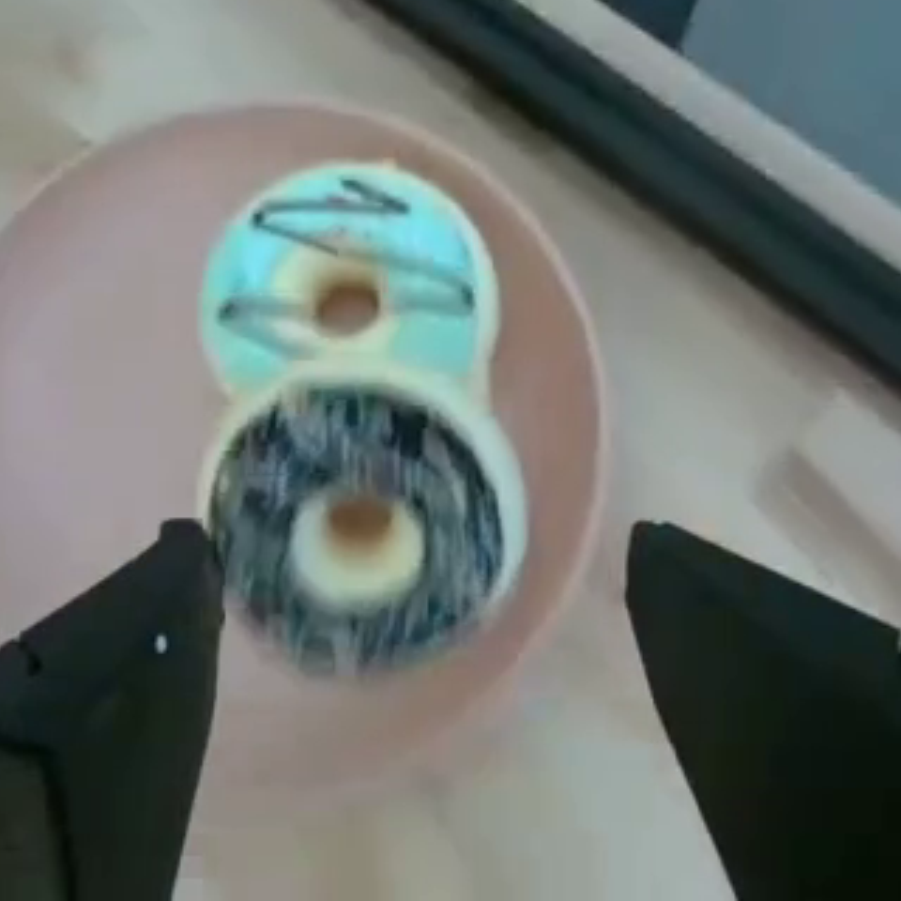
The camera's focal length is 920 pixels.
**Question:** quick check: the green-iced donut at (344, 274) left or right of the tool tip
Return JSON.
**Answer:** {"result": "left"}

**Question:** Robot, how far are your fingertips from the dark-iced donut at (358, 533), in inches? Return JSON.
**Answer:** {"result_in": 3.9}

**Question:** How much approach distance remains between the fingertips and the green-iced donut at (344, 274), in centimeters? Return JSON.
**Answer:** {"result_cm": 13.8}

